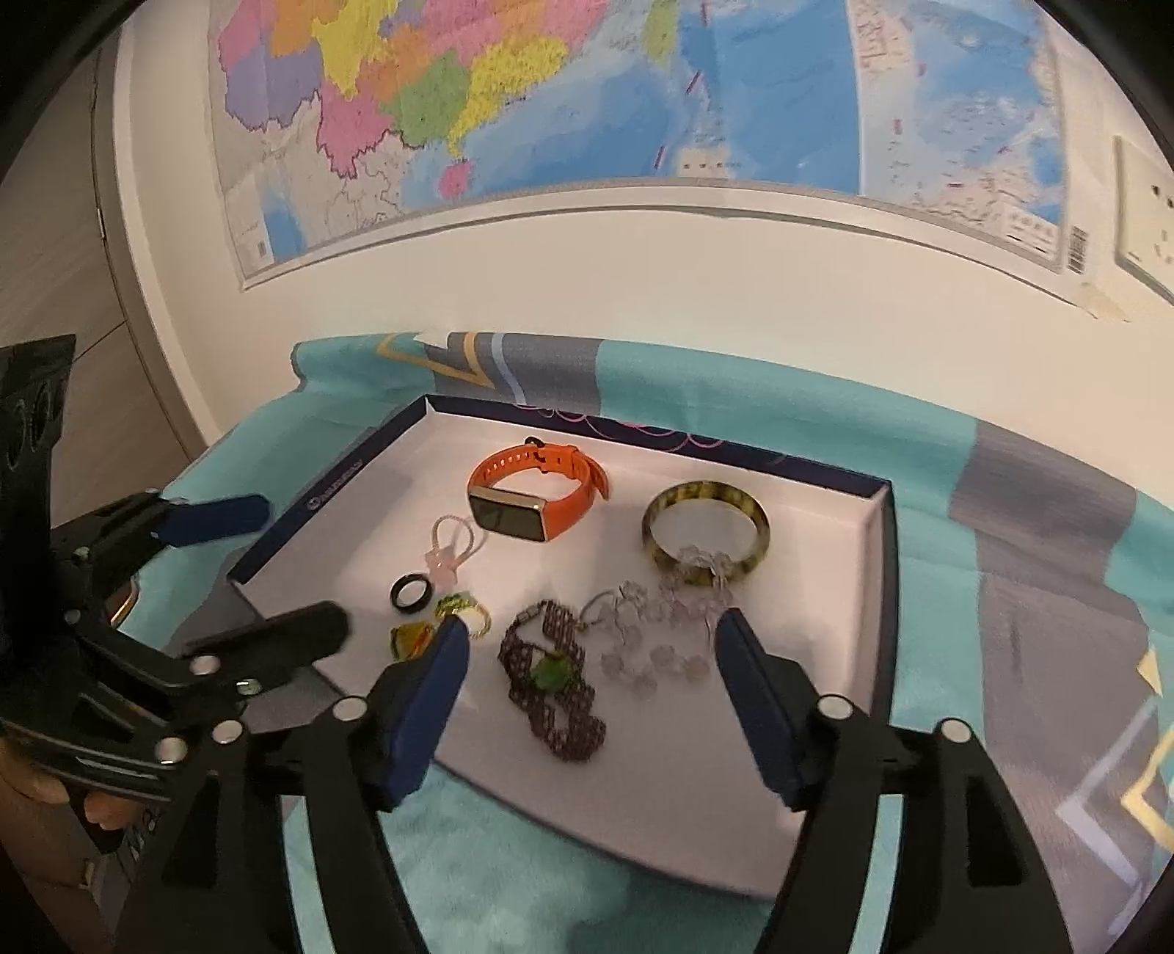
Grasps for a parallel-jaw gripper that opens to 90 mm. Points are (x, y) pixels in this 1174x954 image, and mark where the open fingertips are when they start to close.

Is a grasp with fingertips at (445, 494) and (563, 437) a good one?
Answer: No

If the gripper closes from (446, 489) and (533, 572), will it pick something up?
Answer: No

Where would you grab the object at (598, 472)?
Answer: [[464, 501], [623, 487]]

